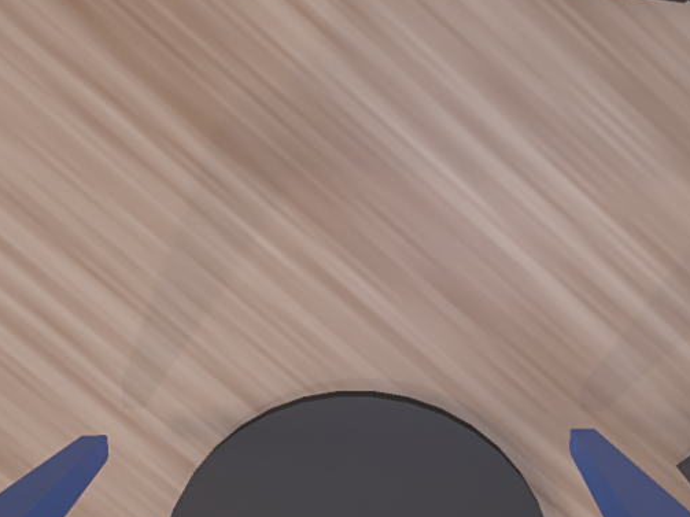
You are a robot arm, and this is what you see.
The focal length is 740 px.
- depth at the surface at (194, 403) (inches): 6.4
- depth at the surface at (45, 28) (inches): 6.0
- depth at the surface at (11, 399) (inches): 6.5
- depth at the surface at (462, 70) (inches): 5.8
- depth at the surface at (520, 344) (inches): 6.1
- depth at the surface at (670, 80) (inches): 5.7
